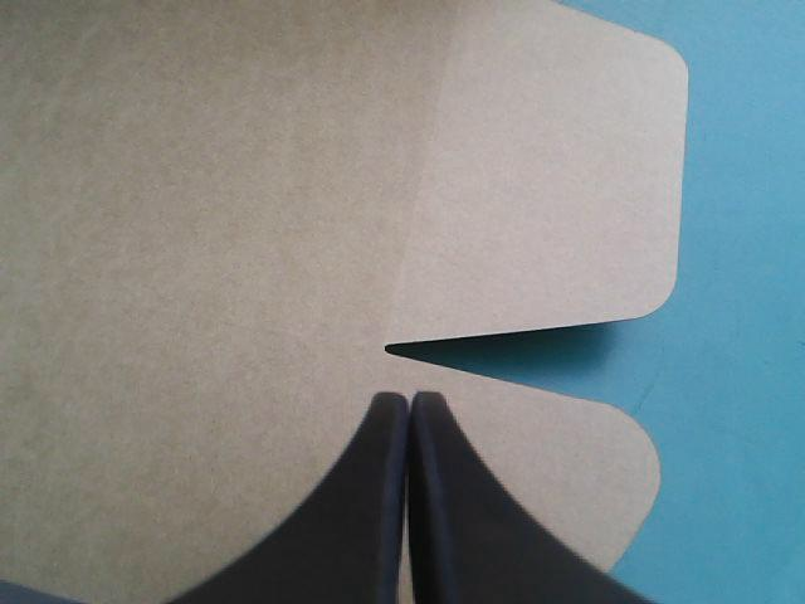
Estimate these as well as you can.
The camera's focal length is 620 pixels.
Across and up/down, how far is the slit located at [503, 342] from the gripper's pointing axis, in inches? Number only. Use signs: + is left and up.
[-1.5, -1.5]
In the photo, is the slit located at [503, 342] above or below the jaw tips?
above
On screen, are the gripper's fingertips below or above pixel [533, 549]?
above
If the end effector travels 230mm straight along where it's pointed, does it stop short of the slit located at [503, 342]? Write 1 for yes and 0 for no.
0
